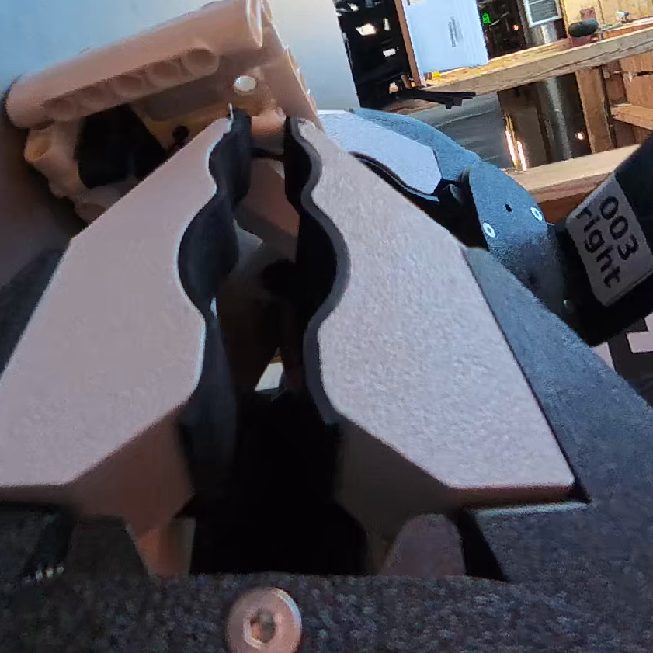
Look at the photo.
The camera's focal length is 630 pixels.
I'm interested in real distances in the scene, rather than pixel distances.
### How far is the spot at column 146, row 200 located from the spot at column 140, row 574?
6.1 centimeters

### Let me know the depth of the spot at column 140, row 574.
6.1 centimeters

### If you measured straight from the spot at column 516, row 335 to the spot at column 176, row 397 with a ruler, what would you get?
4.4 centimeters

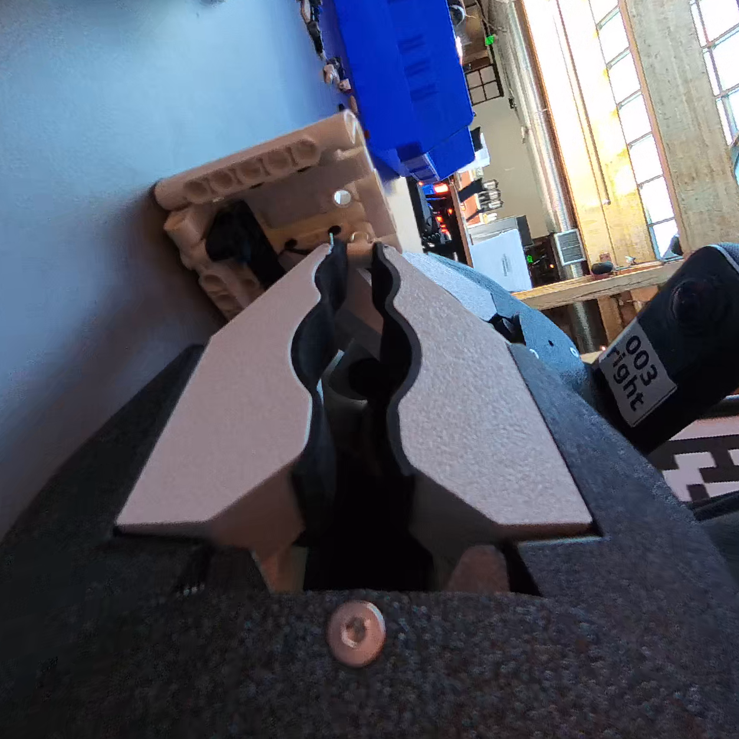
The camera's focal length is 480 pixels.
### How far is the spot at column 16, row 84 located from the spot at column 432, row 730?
12.6 centimeters

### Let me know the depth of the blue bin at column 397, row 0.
40.1 centimeters

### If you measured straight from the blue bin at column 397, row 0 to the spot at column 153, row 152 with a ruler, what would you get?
40.8 centimeters

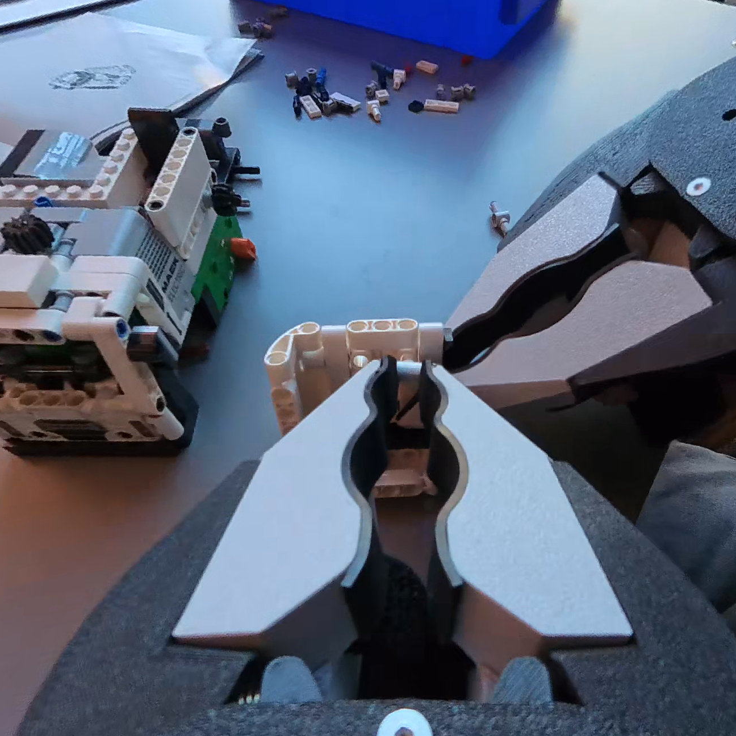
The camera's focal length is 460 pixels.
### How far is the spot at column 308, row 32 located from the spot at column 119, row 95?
17.0 centimeters

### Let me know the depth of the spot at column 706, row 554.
26.1 centimeters

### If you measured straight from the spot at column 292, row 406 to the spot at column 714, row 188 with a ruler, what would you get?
13.5 centimeters

